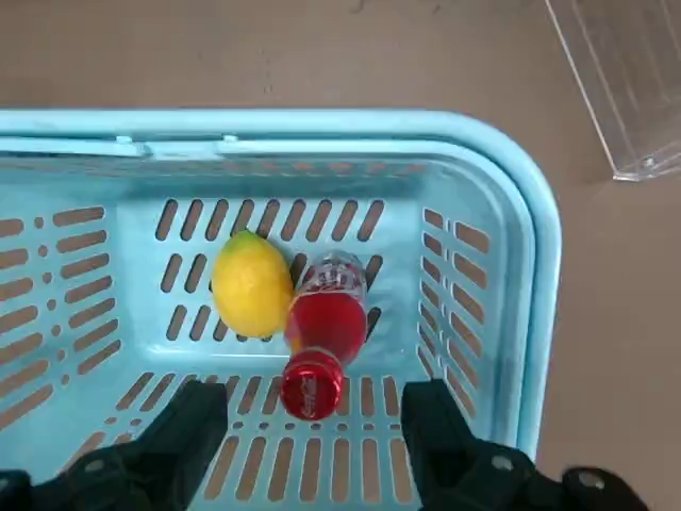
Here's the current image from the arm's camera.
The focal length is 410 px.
Which is the far one, the surface at (65, 177) or the blue basket @ (532, 266)?
surface at (65, 177)

Need to know if the red drink bottle @ (318, 326) is further from the camera than the yellow fruit @ (252, 284).
No

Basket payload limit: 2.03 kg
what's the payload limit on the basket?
The basket's payload limit is 2.03 kg.

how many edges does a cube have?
A cube has 12 edges.

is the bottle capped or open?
Capped

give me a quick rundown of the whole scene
A light blue slotted plastic basket sits on a brown surface, with a yellow lemon-like fruit and a bottle of red drink side by side inside it. Two black gripper fingers reach in from the bottom edge. Part of a clear plastic container shows at the top right.

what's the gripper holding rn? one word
Nothing

Next, the distance between the yellow fruit @ (252, 284) and the blue basket @ (532, 266). Use mm. Number only.
200

